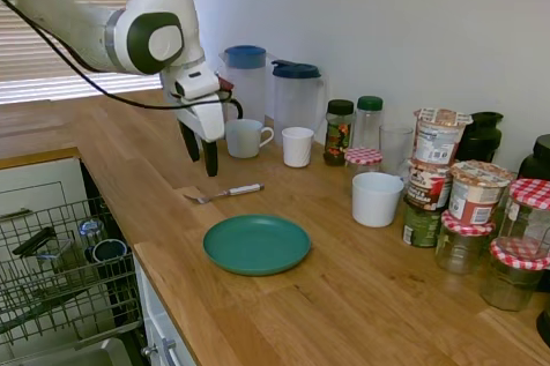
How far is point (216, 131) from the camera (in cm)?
78.0
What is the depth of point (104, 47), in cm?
67.6
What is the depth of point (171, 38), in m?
0.685
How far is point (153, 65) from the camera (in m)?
0.679
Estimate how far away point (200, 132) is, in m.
0.796
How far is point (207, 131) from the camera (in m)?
0.772
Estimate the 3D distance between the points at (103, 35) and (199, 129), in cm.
20.9
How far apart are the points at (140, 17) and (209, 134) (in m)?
0.207
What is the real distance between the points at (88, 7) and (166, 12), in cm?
12.9
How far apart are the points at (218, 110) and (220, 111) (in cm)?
0.3
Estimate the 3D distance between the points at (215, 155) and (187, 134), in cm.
9.7
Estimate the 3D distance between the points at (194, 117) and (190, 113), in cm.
2.1
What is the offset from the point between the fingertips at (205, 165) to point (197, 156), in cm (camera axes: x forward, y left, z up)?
2.5, 2.0, 2.4
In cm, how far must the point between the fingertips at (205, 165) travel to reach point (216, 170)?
4.9
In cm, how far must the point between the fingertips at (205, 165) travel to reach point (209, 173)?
5.0
